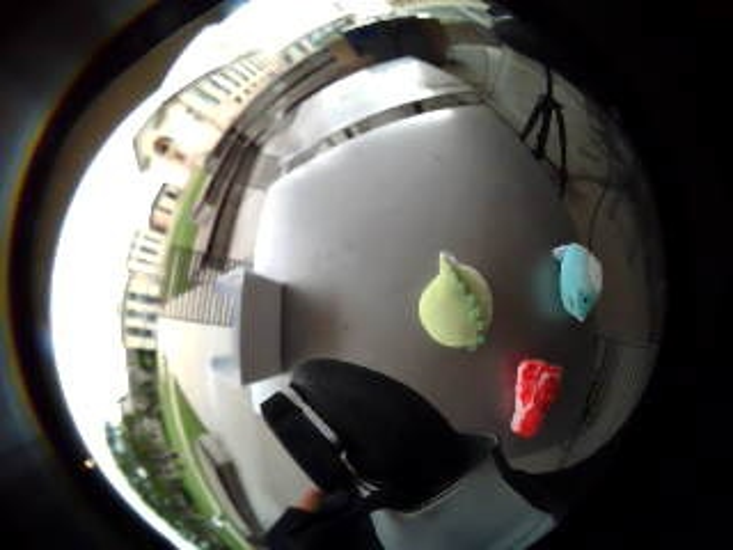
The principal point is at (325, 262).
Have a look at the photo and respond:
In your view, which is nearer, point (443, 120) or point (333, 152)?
point (443, 120)

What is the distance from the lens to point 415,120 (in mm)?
455

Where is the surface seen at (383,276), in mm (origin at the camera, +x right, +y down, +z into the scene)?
(137, 31, 409)

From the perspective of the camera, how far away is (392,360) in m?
0.34

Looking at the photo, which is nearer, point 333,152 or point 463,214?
point 463,214

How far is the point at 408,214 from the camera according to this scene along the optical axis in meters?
0.41

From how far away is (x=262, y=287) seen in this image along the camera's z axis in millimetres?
533

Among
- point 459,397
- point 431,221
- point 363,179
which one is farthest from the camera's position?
point 363,179

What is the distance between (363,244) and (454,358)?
34.4 cm

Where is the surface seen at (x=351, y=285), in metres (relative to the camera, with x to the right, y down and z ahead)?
(0.067, 0.057, 0.452)

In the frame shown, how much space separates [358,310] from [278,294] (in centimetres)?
28.7

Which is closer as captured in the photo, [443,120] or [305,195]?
[443,120]

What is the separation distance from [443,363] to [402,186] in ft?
1.43

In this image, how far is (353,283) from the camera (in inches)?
17.70

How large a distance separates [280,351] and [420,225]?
54.3 centimetres

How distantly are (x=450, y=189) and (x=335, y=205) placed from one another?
0.34 metres

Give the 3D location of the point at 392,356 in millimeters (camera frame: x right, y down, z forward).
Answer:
(147, 205, 346)

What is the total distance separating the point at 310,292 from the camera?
1.713ft

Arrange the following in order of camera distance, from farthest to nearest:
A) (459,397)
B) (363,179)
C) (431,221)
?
(363,179)
(431,221)
(459,397)

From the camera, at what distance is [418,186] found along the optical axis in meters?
0.41

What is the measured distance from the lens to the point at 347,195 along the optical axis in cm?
53.9

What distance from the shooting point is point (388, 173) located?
47.0 cm

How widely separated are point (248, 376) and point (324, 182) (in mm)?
685
